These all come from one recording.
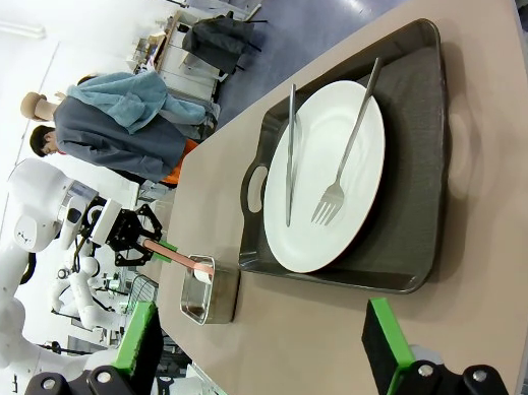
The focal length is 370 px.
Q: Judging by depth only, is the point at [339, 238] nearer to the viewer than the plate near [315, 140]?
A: yes
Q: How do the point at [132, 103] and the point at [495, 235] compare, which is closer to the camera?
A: the point at [495, 235]
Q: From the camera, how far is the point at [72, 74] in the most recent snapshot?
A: 4291 mm
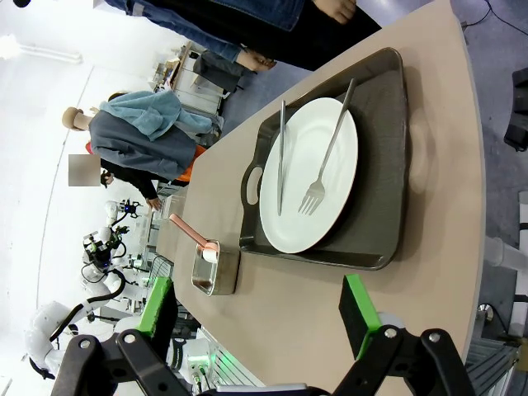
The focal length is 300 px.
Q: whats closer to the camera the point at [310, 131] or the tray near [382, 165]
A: the tray near [382, 165]
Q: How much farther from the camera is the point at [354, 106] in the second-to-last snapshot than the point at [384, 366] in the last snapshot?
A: 368 mm
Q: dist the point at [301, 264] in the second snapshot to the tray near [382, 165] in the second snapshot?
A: 202 mm
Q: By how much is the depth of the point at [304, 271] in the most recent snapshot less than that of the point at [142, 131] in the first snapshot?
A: 1577 mm
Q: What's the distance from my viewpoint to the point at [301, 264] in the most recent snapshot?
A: 464 mm
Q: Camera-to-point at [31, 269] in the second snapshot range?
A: 3220 mm
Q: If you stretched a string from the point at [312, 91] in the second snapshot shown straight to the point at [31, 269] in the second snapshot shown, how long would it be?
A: 4453 mm
